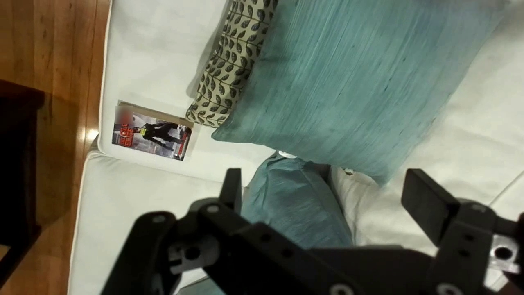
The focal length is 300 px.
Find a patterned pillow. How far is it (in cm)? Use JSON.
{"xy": [250, 15], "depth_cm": 52.6}
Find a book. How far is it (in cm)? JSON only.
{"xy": [150, 131], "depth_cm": 71.3}
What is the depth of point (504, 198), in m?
0.512
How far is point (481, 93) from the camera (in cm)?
50.3
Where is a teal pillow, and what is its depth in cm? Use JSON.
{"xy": [364, 60], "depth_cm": 42.4}
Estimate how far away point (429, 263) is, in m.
0.082
